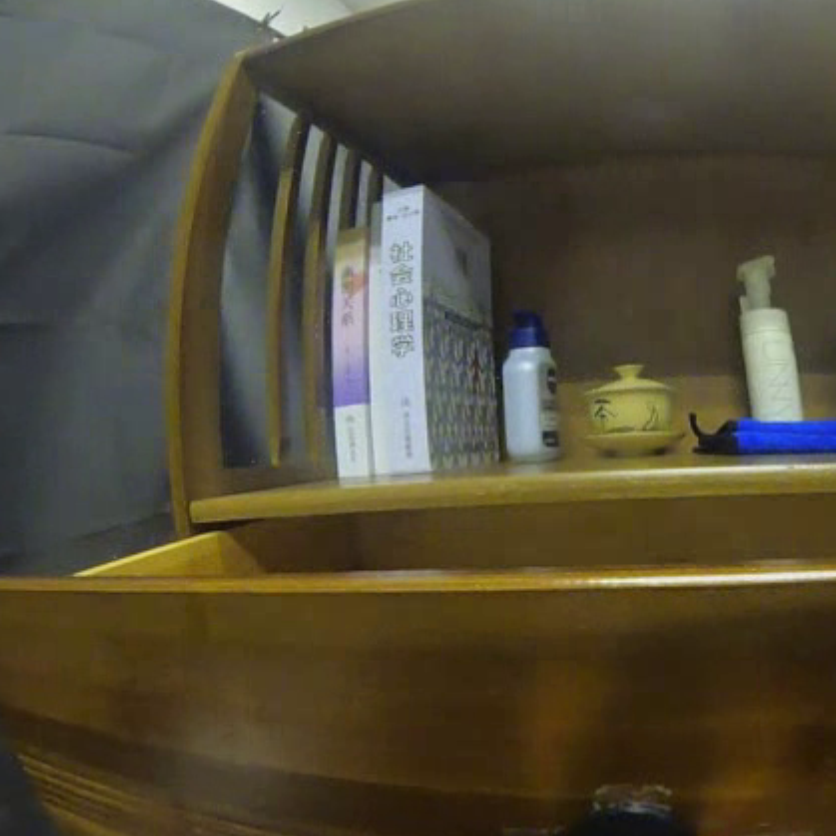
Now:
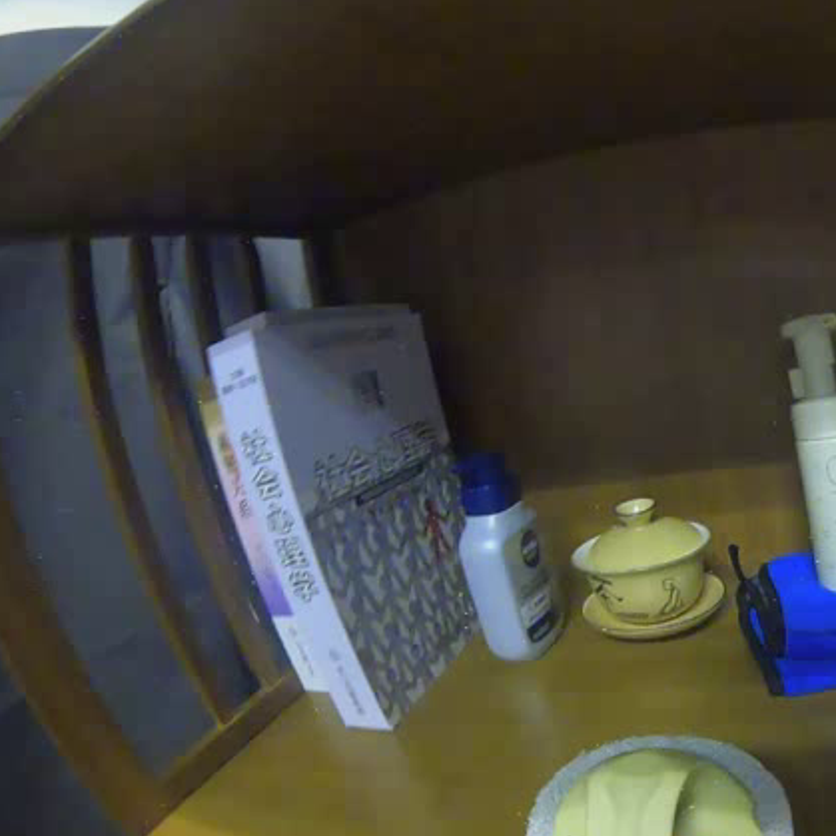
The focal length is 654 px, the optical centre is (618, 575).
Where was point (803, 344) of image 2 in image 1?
[750, 279]
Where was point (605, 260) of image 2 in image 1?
[621, 229]
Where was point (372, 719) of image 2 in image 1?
[417, 462]
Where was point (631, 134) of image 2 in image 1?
[652, 152]
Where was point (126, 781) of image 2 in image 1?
[205, 449]
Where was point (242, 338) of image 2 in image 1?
[410, 191]
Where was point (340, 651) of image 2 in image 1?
[412, 399]
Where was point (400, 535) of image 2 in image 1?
[459, 357]
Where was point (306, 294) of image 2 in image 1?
hidden
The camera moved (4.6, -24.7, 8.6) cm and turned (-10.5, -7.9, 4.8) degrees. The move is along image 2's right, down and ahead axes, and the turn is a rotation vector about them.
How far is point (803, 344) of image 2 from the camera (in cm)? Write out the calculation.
In image 1: (750, 279)
Lens distortion: too large to triangulate
Depth by eye ≈ 35.4 cm
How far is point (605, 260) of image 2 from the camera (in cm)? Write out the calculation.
In image 1: (621, 229)
Lens distortion: too large to triangulate
Depth by eye ≈ 39.3 cm
